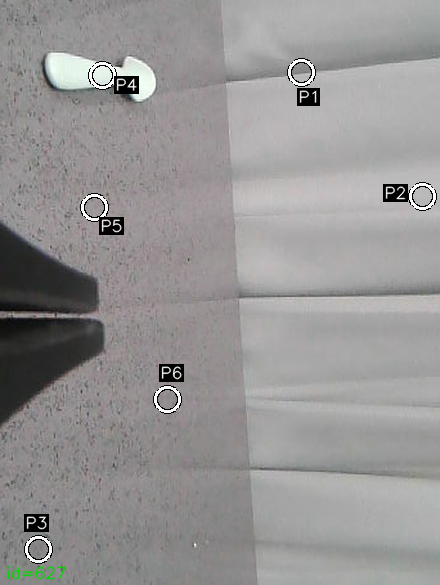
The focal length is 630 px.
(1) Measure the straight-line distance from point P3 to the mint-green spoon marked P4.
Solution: 312 mm
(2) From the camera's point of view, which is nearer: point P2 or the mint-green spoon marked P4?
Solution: the mint-green spoon marked P4
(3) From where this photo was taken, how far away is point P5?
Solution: 451 mm
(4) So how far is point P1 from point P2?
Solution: 212 mm
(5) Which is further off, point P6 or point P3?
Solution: point P6
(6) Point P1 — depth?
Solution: 798 mm
